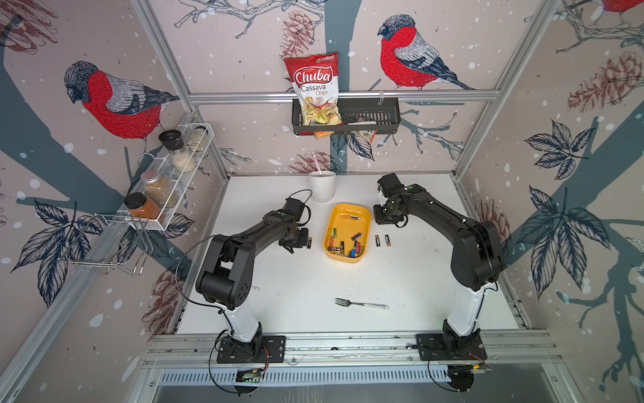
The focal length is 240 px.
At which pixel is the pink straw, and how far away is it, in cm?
(315, 158), 109.4 cm
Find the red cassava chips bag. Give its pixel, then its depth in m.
(317, 95), 0.860 m
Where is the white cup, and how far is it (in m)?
(321, 184), 1.041 m
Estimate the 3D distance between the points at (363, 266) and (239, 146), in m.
0.79
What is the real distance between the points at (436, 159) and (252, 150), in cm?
92.9
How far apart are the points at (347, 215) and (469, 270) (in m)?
0.60
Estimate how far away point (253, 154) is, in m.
1.21
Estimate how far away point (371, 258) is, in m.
0.94
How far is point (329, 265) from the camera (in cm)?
93.6
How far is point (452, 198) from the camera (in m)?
1.14
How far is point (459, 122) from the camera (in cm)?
109.6
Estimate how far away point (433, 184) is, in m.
1.20
